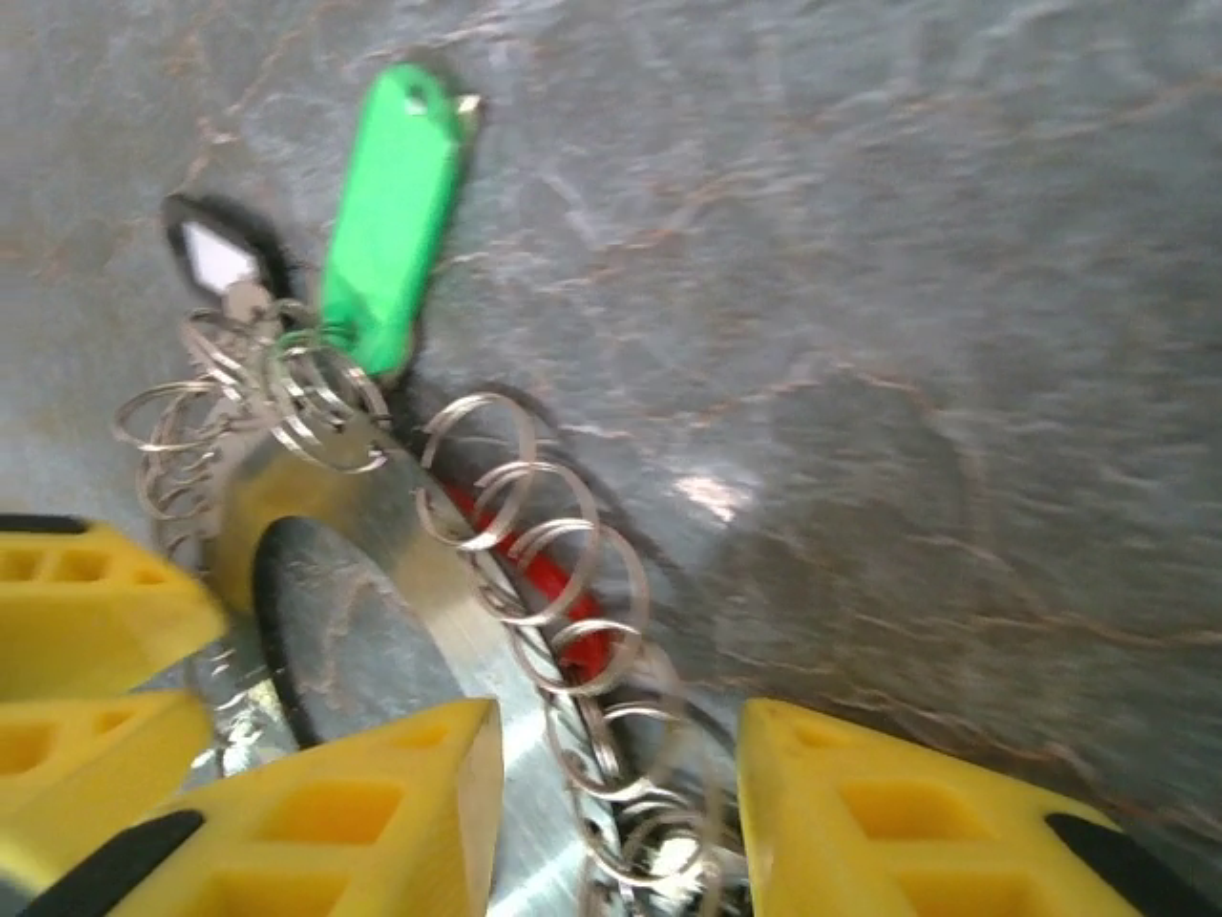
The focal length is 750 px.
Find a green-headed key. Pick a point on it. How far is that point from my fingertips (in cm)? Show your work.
Where the fingertips would meet: at (621, 733), depth ≈ 9.3 cm
Green-headed key: at (413, 132), depth ≈ 10.2 cm
Forward = object depth - fingertip depth = 10.2 - 9.3 = 0.9 cm
Right of the fingertips ≈ -2.9 cm
Down from the fingertips ≈ -7.9 cm
Total distance = sqrt(forward^2 + right^2 + down^2) = sqrt(0.9^2 + (-2.9)^2 + (-7.9)^2) = 8.5 cm
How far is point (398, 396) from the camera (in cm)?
12.6
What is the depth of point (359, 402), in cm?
12.1
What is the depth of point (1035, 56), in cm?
5.9
